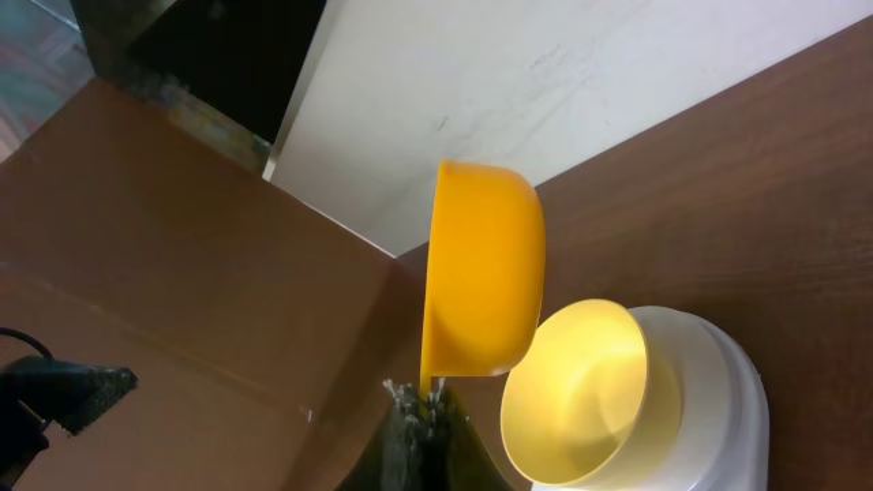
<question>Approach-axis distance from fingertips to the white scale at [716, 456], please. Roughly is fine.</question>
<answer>9 centimetres along the approach axis.</answer>
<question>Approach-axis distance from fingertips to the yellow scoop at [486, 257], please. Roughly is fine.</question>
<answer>2 centimetres along the approach axis.</answer>
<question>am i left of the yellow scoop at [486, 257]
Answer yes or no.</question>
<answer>Yes</answer>
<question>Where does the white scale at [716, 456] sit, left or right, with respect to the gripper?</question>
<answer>Pretty sure it's right.</answer>
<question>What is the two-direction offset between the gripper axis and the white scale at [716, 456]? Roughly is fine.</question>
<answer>Shift 15 centimetres right and 12 centimetres down.</answer>
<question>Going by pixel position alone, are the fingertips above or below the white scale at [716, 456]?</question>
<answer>The fingertips appear above the white scale at [716, 456] in the shot.</answer>
